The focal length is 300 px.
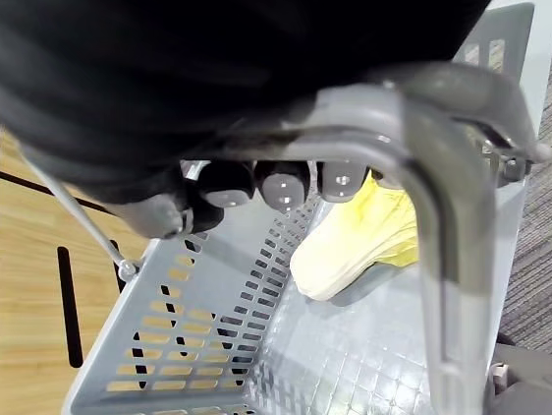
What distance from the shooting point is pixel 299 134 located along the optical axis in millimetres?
61

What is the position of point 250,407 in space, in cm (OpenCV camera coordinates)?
(-2.8, 22.2, 32.5)

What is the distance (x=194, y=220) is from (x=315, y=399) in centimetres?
29.0

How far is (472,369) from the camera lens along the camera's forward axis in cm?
7.4

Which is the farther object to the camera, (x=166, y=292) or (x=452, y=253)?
(x=166, y=292)

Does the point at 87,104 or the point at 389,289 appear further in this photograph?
the point at 389,289

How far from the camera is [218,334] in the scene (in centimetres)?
31.4

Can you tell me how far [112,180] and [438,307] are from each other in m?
0.08

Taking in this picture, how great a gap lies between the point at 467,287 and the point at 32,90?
8.8cm

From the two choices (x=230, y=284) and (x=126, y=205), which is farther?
(x=230, y=284)

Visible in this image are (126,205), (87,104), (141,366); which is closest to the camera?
(87,104)

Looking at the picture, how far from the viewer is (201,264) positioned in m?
0.29

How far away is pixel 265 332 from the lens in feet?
1.19

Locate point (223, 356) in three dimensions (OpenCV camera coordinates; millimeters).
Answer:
(-57, 163, 321)

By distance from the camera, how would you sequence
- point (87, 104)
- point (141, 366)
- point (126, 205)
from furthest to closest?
1. point (141, 366)
2. point (126, 205)
3. point (87, 104)

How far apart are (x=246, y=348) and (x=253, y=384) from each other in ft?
0.14

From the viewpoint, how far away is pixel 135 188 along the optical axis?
2.88 inches

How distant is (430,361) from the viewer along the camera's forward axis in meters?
0.08

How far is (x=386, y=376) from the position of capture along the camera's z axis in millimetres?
280

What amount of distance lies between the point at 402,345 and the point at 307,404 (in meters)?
0.12

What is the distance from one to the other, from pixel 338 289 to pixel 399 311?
0.06m

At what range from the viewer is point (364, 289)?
0.32 metres

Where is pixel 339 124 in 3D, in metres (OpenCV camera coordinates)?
(0.012, -0.016, 0.057)
